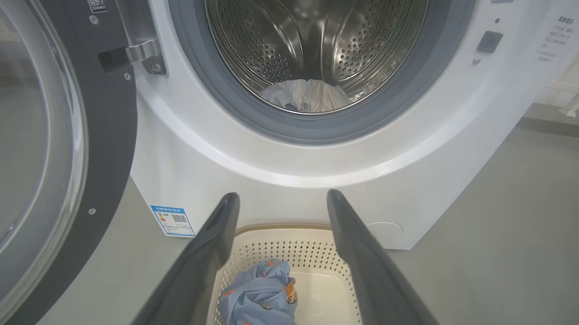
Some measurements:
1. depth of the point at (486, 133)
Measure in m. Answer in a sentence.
The camera is separated from the point at (486, 133) by 0.302 m.
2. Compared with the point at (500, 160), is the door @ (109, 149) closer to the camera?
yes
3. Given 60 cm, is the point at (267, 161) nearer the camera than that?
yes
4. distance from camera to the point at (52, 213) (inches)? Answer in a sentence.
From the lens, the point at (52, 213) is about 7.6 in away.
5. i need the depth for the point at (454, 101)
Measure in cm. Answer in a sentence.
The point at (454, 101) lies at roughly 28.7 cm from the camera.
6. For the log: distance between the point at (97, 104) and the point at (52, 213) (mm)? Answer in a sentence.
The distance separating the point at (97, 104) and the point at (52, 213) is roughly 108 mm.
